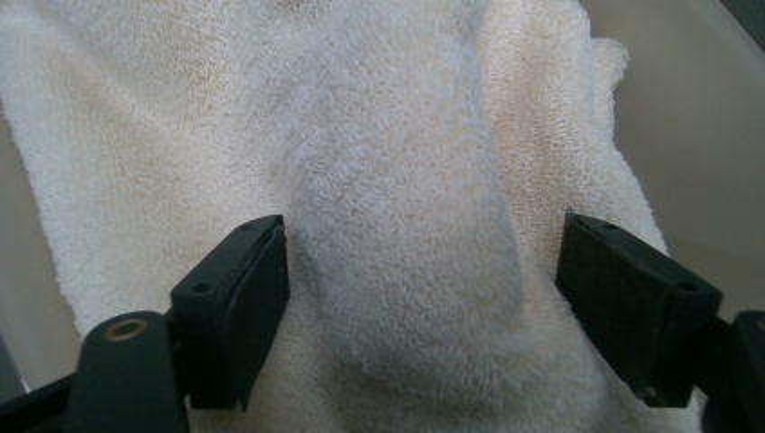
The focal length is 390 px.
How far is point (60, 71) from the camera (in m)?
0.112
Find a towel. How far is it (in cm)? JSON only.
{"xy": [399, 121], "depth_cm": 7.5}
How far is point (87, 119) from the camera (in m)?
0.110
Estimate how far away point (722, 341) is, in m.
0.061
